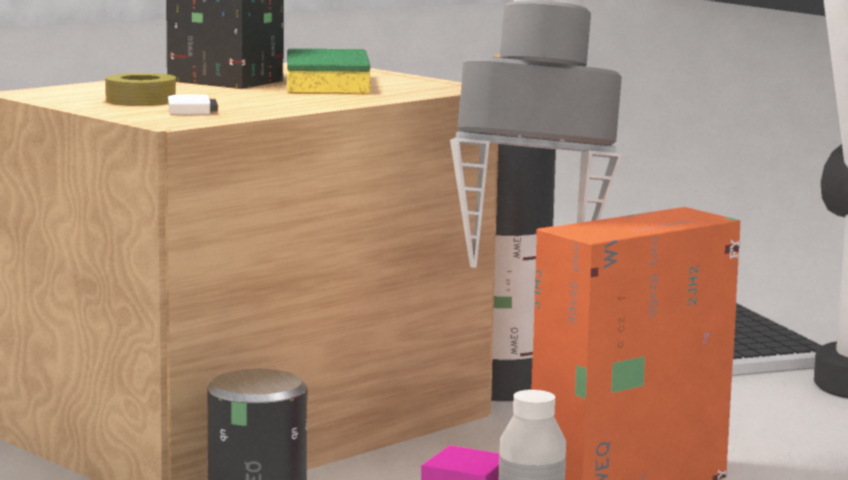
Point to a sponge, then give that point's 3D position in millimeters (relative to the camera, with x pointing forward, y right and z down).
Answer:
[328,71], at (1606, -80, -141)

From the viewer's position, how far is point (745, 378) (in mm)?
1845

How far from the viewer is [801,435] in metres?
1.68

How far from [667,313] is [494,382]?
30.3cm

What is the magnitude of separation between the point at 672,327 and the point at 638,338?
0.04 meters

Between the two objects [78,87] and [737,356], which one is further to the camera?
[737,356]

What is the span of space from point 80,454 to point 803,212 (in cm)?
135.5

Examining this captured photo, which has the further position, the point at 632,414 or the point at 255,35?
the point at 255,35

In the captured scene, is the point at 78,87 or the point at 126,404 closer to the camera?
the point at 126,404

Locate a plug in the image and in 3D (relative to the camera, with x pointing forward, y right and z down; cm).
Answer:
(191, 104), at (148.4, -17.9, -10.4)

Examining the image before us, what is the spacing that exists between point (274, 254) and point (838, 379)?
587 millimetres

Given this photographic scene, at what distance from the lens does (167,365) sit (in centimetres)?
145.1

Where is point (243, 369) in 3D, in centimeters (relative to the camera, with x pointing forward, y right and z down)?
(145.9, -13.7, 9.8)

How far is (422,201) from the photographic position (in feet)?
5.28

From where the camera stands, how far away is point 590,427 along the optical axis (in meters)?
1.46

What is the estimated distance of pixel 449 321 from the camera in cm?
165.8

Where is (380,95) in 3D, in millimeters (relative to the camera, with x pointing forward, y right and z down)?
(1608, -36, -121)

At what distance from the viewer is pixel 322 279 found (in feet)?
5.07

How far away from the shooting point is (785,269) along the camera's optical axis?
2.29 metres
